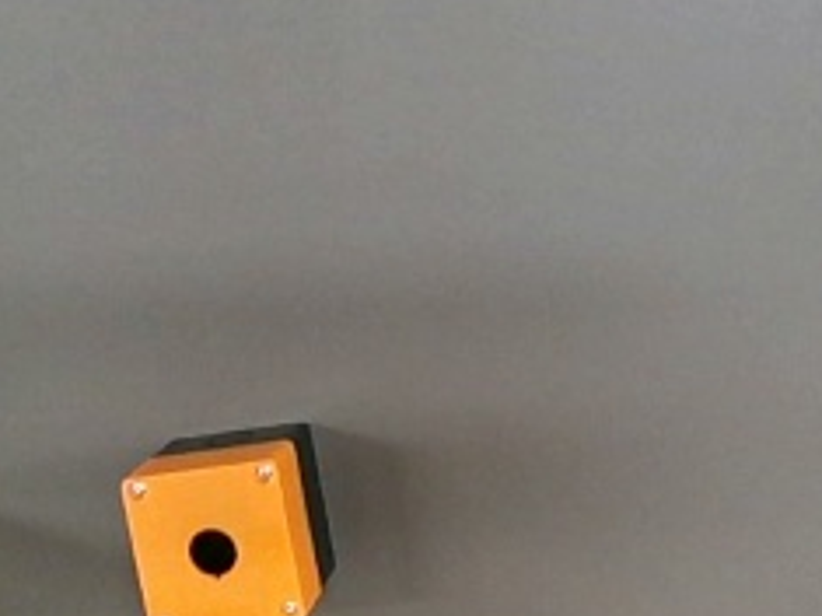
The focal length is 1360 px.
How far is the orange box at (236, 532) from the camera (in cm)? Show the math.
Real size ~ 8.6 cm
Edges: (135, 550), (324, 518)
Size in the image = sqrt((324 - 135)**2 + (550 - 518)**2) = 192 px
Depth = focal length * real size / size in the image = 1360 * 8.6 / 192 = 60.9 cm
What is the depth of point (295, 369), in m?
0.66
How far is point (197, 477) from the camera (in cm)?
60.4
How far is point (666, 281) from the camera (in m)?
0.65
